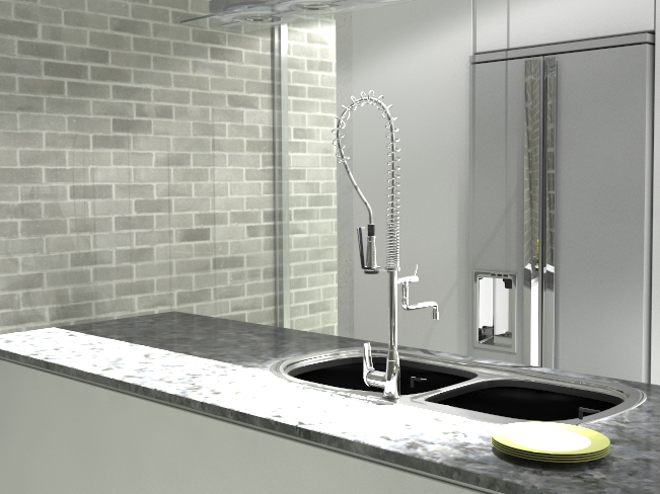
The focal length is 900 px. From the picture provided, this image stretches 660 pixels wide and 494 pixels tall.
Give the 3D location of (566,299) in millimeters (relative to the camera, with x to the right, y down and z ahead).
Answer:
(909, 201, 3544)

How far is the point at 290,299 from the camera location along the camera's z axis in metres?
5.53

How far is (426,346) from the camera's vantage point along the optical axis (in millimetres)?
4055

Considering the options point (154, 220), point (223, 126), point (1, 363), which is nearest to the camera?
point (1, 363)

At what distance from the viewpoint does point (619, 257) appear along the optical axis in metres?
3.39

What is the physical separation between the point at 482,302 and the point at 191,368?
5.49 feet

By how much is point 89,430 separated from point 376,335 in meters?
1.97

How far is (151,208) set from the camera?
4882mm

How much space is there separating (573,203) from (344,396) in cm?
166

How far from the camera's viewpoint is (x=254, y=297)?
5492 mm

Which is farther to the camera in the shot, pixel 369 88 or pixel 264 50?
pixel 264 50

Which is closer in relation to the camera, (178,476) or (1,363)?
(178,476)

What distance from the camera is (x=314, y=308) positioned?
5401 mm

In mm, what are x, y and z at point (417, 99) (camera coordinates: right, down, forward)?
(384, -654, 4007)

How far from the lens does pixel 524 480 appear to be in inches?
62.6

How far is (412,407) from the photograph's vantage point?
2092mm

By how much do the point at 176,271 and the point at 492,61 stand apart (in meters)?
2.20

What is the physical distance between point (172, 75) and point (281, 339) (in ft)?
8.02

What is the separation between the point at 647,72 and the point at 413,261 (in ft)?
4.25

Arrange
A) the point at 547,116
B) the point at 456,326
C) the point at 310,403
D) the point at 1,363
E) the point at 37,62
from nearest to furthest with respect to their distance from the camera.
1. the point at 310,403
2. the point at 1,363
3. the point at 547,116
4. the point at 456,326
5. the point at 37,62

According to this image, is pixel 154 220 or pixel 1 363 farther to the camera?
pixel 154 220

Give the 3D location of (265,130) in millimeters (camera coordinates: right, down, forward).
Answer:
(-399, -719, 5494)

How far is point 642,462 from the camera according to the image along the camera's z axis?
66.9 inches
